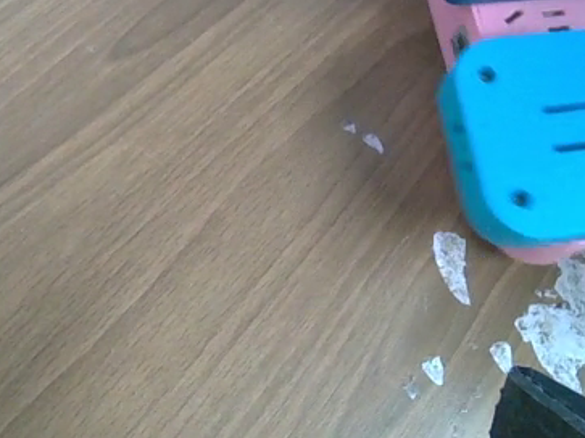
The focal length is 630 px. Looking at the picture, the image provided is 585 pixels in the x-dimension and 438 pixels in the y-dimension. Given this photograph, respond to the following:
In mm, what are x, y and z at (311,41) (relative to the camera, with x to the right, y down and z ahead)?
(7, -71, 250)

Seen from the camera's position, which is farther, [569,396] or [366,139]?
[366,139]

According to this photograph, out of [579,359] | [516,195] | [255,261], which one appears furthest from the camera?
[579,359]

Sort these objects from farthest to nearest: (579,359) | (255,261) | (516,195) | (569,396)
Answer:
(579,359)
(255,261)
(516,195)
(569,396)

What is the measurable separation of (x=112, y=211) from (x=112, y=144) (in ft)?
0.080

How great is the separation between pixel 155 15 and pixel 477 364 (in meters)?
0.170

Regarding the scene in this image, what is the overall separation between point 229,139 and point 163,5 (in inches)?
2.36

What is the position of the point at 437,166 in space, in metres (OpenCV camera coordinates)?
(0.054, -0.020, 0.249)

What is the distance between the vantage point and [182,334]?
19.6 centimetres

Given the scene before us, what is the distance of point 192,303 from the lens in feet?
0.657

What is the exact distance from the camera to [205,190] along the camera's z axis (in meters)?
0.214

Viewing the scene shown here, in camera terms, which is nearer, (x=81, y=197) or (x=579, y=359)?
(x=81, y=197)

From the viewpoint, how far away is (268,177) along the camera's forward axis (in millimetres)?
224

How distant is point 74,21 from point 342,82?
10.4cm

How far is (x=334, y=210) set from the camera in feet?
0.748

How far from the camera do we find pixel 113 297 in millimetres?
193

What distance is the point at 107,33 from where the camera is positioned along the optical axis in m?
0.222

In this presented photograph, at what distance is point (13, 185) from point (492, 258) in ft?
0.560

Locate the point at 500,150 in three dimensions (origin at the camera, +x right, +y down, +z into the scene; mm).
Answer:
(59, -20, 189)

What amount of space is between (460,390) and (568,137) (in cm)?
8.9

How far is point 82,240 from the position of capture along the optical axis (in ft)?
0.639

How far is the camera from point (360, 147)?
0.789 ft

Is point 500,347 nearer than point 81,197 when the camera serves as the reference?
No
